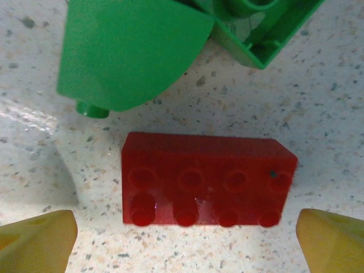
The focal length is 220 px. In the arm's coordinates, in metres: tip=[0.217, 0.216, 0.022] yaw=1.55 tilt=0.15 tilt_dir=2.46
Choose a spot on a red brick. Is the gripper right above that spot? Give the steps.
Red brick: pixel (208, 179)
Going straight down, the gripper lands at: (186, 221)
Gap right in the image: about 0.009 m
Gap up in the image: about 0.023 m
Image right, in the arm's axes = (cos(yaw), sin(yaw)) = (cos(1.55), sin(1.55)) = (0.021, 1.000)
Image up, in the arm's axes = (-sin(yaw), cos(yaw)) = (-1.000, 0.021)
Move = gap right * image right + gap up * image up = 0.009 * (0.021, 1.000) + 0.023 * (-1.000, 0.021) = (-0.023, 0.009) m
Target = tip + move = (0.217, 0.216) + (-0.023, 0.009) = (0.194, 0.225) m
Distance to move = sqrt((-0.023)^2 + 0.009^2) = 0.025 m
Lined up (within 0.02 m)? 0.025 >= 0.02, so no
